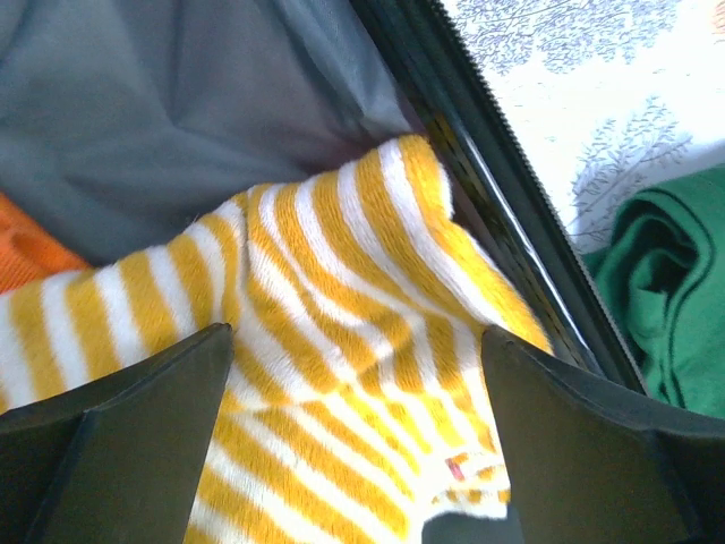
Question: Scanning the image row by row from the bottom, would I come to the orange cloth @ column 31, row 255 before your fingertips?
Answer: no

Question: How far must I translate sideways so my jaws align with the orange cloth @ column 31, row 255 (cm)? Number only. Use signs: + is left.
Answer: +10.2

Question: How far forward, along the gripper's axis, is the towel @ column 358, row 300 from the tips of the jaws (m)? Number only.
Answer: 0.010

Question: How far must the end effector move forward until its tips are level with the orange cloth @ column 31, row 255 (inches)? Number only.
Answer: 0.5

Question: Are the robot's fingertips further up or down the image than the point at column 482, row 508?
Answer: up

